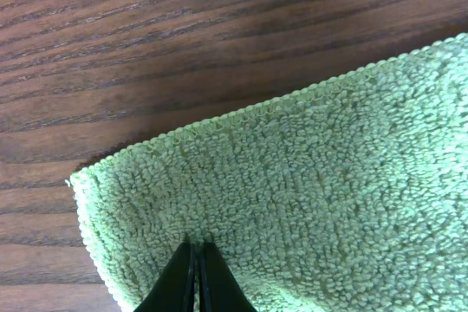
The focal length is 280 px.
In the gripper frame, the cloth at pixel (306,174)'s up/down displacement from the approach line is 3 cm up.
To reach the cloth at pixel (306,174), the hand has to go right.
